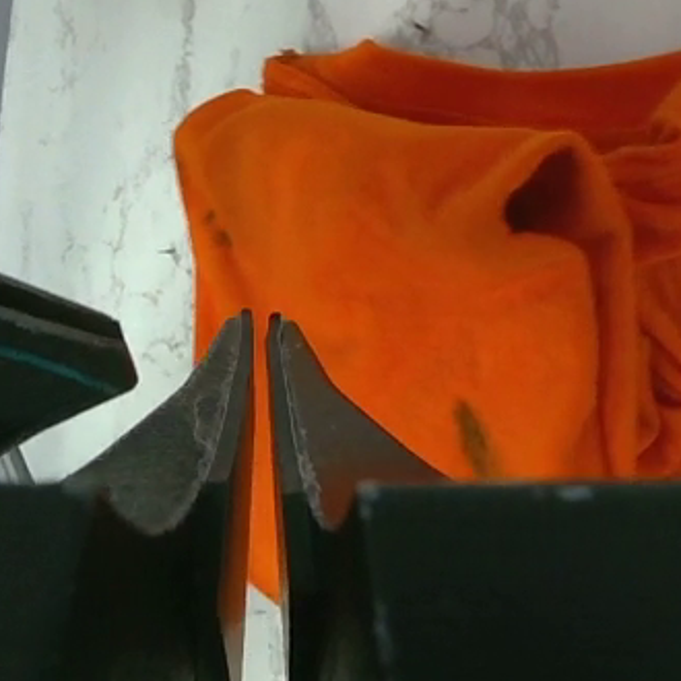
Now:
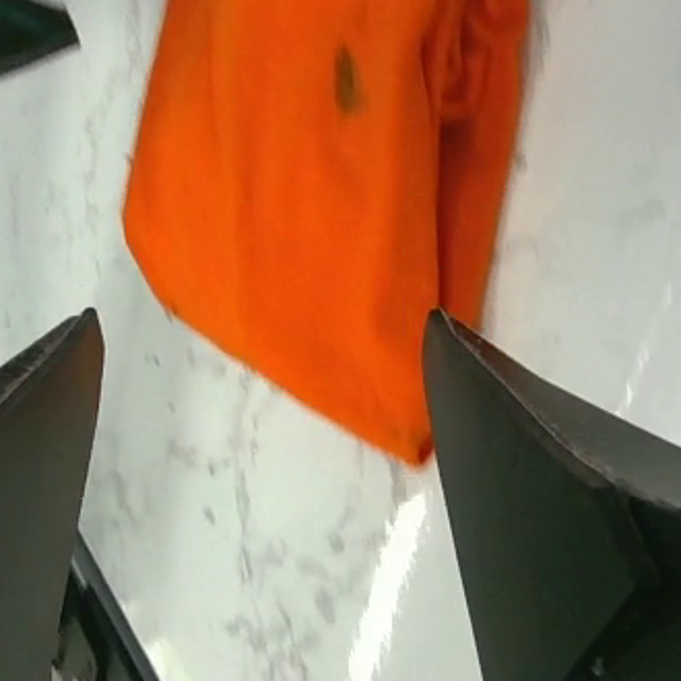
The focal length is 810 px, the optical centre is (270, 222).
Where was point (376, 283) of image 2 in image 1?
hidden
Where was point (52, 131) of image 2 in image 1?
[75, 178]
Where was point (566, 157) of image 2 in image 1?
out of view
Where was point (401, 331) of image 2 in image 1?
hidden
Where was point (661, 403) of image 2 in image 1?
out of view
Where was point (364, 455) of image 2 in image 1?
out of view
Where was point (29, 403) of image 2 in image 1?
on the gripper
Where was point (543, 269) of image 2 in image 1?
out of view
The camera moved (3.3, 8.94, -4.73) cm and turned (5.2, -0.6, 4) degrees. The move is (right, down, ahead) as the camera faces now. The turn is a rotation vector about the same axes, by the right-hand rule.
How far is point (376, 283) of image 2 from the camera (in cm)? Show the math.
Match in image 1: hidden, so can't triangulate
Estimated depth ≈ 24.4 cm
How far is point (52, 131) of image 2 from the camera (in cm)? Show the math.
Match in image 1: (75, 178)
Lens distortion: small
With the camera's turn undone = (75, 178) rotated by (-5.2, 0.6, -4) degrees = (84, 265)
Disparity in y = 265 - 131 = 134 px
Pixels from centre = 265 - 222 = 43 px
Depth = (focal length · move down - pixels from centre · move ahead) / disparity = (810 · 8.94 - 43 · (-4.73)) / 134 = (7241.4 - (-203.39)) / 134 = 7444.79 / 134 = 55.6 cm
